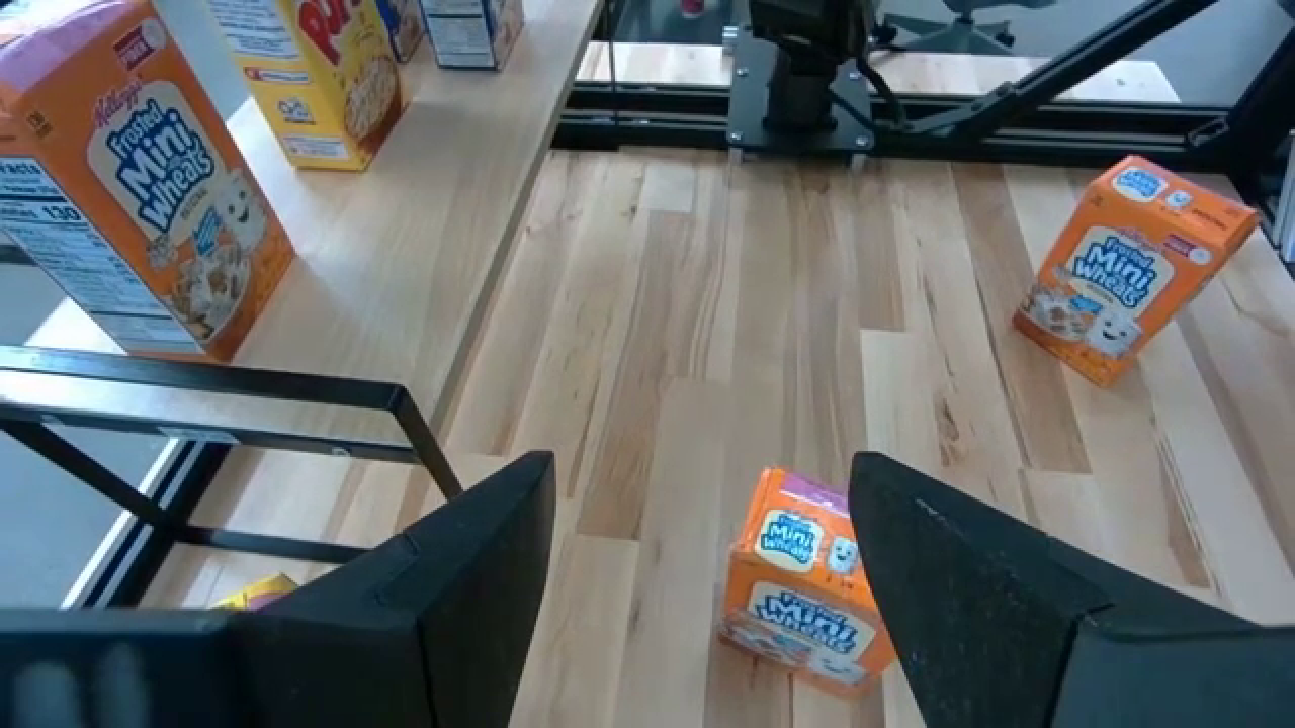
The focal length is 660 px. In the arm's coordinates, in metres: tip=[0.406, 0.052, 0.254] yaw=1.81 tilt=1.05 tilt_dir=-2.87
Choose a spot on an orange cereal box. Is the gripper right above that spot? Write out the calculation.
Orange cereal box: pixel (136, 213)
Going straight down, the gripper lands: below the picture
Error right in the picture ≈ -0.190 m
Error up in the picture ≈ 0.131 m
Picture right, in the arm's axes = (cos(yaw), sin(yaw)) = (cos(1.81), sin(1.81)) = (-0.237, 0.972)
Picture up, in the arm's axes = (-sin(yaw), cos(yaw)) = (-0.972, -0.237)
Move = error right × picture right + error up × picture up = -0.190 × (-0.237, 0.972) + 0.131 × (-0.972, -0.237) = (-0.082, -0.216) m
Target = tip + move = (0.406, 0.052) + (-0.082, -0.216) = (0.324, -0.164) m
Distance to move = √((-0.082)² + (-0.216)²) = 0.231 m
Lined up (within 0.02 m)? 0.231 ≥ 0.02, so no
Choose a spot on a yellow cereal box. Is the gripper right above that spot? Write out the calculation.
Yellow cereal box: pixel (308, 43)
Going straight down, the gripper lands: below the picture
Error right in the picture ≈ -0.170 m
Error up in the picture ≈ 0.254 m
Picture right, in the arm's axes = (cos(yaw), sin(yaw)) = (cos(1.81), sin(1.81)) = (-0.237, 0.972)
Picture up, in the arm's axes = (-sin(yaw), cos(yaw)) = (-0.972, -0.237)
Move = error right × picture right + error up × picture up = -0.170 × (-0.237, 0.972) + 0.254 × (-0.972, -0.237) = (-0.207, -0.225) m
Target = tip + move = (0.406, 0.052) + (-0.207, -0.225) = (0.199, -0.173) m
Distance to move = √((-0.207)² + (-0.225)²) = 0.306 m
Lined up (within 0.02 m)? 0.306 ≥ 0.02, so no
